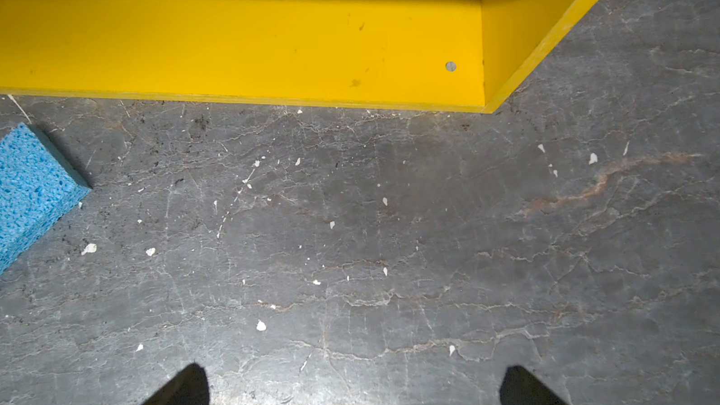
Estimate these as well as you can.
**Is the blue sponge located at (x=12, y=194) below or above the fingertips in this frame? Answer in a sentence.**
The blue sponge located at (x=12, y=194) appears above the fingertips in the frame.

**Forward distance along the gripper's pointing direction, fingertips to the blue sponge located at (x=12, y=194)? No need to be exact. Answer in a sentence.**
Ignoring sideways offset, the blue sponge located at (x=12, y=194) is ahead of the fingertips along the gripper's axis by 16 cm.

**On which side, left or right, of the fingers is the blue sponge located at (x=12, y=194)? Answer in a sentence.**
Relative to the end effector, the blue sponge located at (x=12, y=194) falls on the left.

